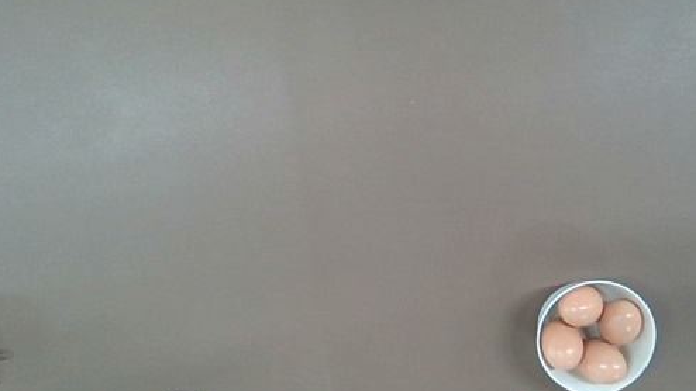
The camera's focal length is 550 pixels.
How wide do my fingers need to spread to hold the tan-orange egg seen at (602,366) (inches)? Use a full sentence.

Width-wise, the tan-orange egg seen at (602,366) comes in at 1.7 in.

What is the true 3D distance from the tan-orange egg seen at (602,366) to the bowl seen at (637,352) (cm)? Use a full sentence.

The direct distance between the tan-orange egg seen at (602,366) and the bowl seen at (637,352) works out to 4.5 cm.

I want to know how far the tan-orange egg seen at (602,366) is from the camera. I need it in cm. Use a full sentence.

The distance from the camera to the tan-orange egg seen at (602,366) is 52.6 cm.

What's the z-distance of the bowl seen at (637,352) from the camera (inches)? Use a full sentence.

The bowl seen at (637,352) has a depth from the camera of 21.3 in.

